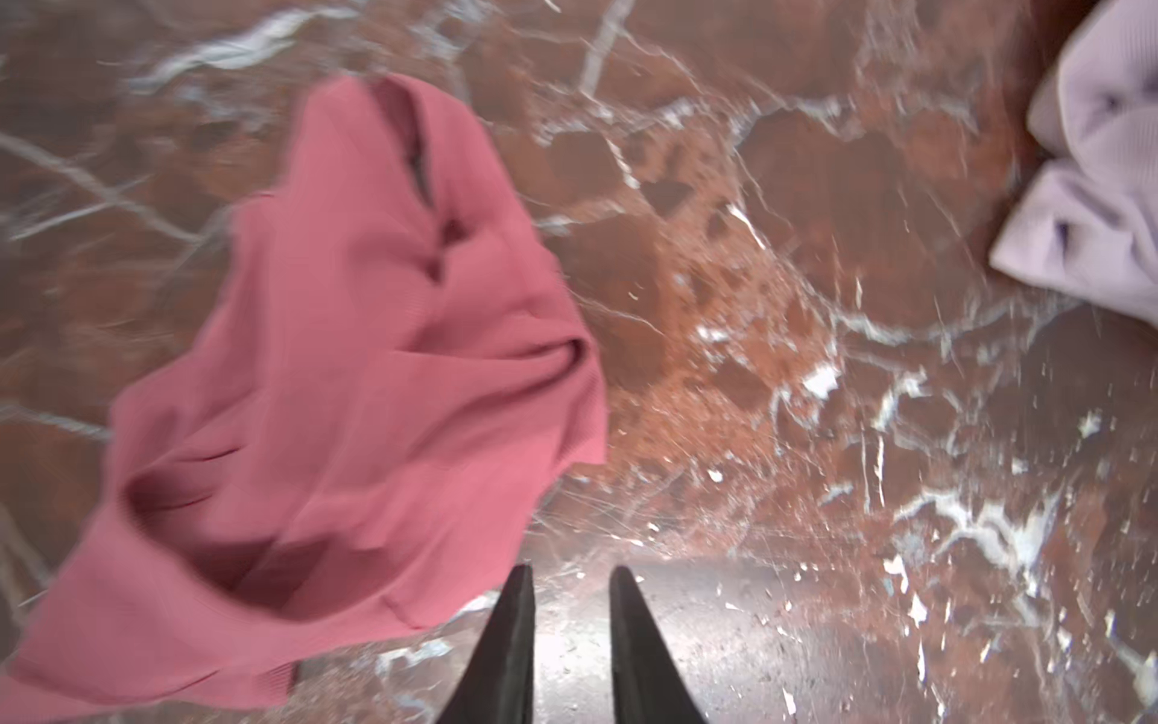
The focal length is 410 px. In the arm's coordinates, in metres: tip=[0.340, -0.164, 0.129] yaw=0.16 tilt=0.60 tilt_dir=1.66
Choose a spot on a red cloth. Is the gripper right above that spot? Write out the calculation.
Red cloth: pixel (332, 463)
Where the gripper would land: (560, 495)
Gap right in the image: about -0.085 m
Gap up in the image: about 0.023 m
Image right, in the arm's axes = (cos(yaw), sin(yaw)) = (cos(0.16), sin(0.16)) = (0.987, 0.159)
Image up, in the arm's axes = (-sin(yaw), cos(yaw)) = (-0.159, 0.987)
Move = gap right * image right + gap up * image up = -0.085 * (0.987, 0.159) + 0.023 * (-0.159, 0.987) = (-0.088, 0.009) m
Target = tip + move = (0.340, -0.164) + (-0.088, 0.009) = (0.252, -0.155) m
Length of the move = sqrt((-0.088)^2 + 0.009^2) = 0.088 m
Lined up (within 0.02 m)? 0.088 >= 0.02, so no
